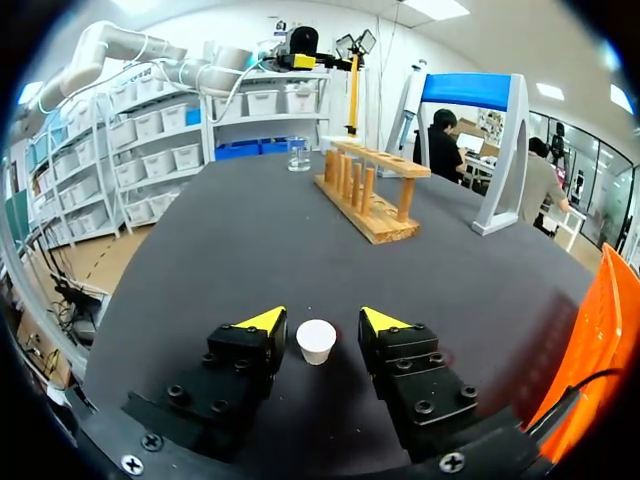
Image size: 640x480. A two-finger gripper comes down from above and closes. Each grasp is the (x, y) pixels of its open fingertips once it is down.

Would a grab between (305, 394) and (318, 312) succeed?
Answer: Yes

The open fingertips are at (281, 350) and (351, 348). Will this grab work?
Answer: Yes

